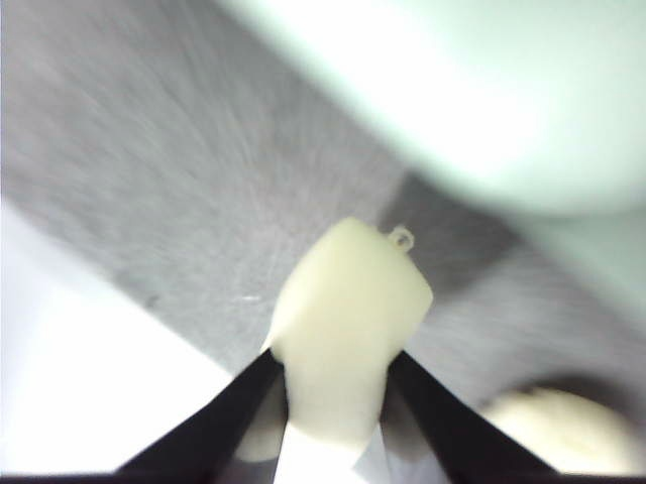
Which one is closer up, the bun near column 349, row 328 or the point at column 220, row 265?
The bun near column 349, row 328.
Which one is closer up, the point at column 312, row 442 or the point at column 90, row 70?
The point at column 312, row 442.
Which one is closer up, the point at column 399, row 134 or the point at column 277, row 276?
The point at column 399, row 134.
Which one is closer up, the point at column 66, row 307 or the point at column 461, row 116?
The point at column 461, row 116.
What distance is there between the bun near column 349, row 328 and the point at column 461, row 116?
7.8 cm.
How far off is the point at column 90, row 70 from the point at column 312, row 442?
15.3 cm.
